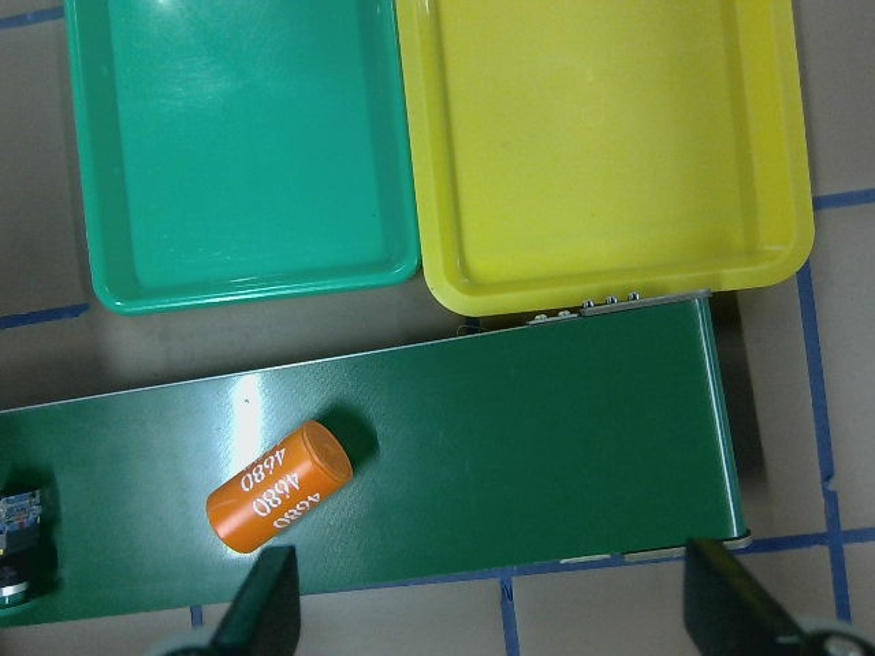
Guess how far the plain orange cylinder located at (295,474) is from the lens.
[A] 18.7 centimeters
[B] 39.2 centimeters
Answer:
[B]
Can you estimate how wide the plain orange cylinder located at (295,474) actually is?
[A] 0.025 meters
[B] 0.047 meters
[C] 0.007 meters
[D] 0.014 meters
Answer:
[B]
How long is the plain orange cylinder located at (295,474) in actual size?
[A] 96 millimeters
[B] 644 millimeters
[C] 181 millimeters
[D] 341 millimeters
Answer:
[A]
